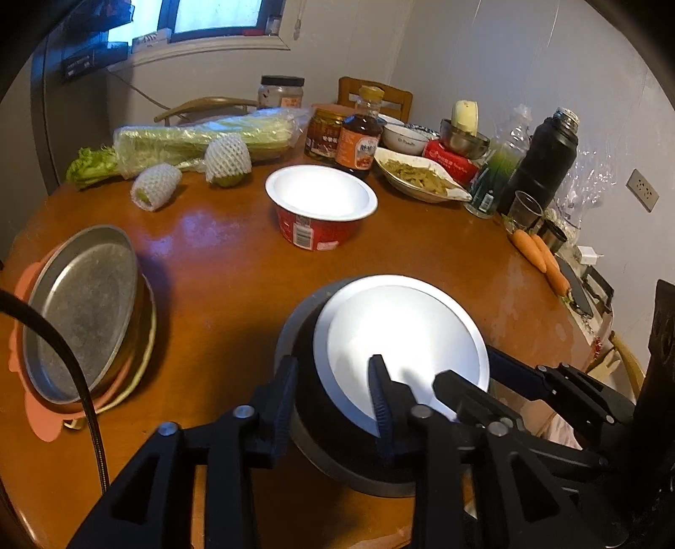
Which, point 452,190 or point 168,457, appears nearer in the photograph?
point 168,457

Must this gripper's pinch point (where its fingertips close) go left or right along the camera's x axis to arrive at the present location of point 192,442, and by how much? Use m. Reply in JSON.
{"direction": "left", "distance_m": 0.047}

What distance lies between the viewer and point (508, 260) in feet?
1.127

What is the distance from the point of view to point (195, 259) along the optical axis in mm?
219

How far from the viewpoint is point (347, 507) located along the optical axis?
12.2 cm

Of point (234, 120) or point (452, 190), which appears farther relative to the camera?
point (452, 190)

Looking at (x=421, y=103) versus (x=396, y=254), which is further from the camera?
(x=421, y=103)

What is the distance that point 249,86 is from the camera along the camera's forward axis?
0.924m

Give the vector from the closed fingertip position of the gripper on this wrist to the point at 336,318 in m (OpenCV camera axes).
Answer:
(0.001, -0.022, 0.014)

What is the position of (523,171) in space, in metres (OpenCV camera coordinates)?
(0.373, -0.244, 0.368)

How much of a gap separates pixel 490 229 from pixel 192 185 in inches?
19.22

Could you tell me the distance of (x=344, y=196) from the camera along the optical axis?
0.268 m

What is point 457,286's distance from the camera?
271mm

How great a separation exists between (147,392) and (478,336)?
0.746ft

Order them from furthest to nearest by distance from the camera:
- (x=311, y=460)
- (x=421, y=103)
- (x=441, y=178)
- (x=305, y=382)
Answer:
(x=421, y=103)
(x=441, y=178)
(x=305, y=382)
(x=311, y=460)

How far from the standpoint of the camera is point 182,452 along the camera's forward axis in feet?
0.198

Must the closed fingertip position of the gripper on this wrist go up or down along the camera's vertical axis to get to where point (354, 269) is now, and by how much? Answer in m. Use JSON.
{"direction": "up", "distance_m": 0.060}

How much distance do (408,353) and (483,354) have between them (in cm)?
5.1

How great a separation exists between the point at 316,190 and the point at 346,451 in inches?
9.89

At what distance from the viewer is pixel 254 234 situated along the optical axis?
25.6 centimetres

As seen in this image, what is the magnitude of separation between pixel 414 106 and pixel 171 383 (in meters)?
1.473

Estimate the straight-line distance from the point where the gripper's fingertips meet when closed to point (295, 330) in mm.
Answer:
31

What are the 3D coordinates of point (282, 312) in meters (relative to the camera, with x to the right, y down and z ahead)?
(-0.042, 0.014, 0.204)

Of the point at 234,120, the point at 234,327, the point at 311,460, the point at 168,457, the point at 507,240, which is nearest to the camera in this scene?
the point at 168,457

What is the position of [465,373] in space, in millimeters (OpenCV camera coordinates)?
(80, 48, 139)

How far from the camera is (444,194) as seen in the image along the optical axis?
0.387 metres

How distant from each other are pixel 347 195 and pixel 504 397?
0.260m
